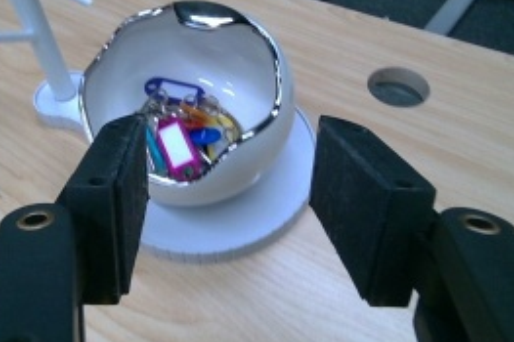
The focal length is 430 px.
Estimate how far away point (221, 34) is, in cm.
29.4
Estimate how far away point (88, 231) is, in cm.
7.5
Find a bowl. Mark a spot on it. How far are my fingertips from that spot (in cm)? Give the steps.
Where the fingertips would meet: at (230, 159), depth ≈ 11.2 cm
Bowl: at (190, 67), depth ≈ 32.8 cm
Forward = object depth - fingertip depth = 32.8 - 11.2 = 21.6 cm
Right of the fingertips ≈ -1.3 cm
Down from the fingertips ≈ -5.8 cm
Distance = √(forward² + right² + down²) = √(21.6² + (-1.3)² + (-5.8)²) = 22.4 cm
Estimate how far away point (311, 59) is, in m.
0.393
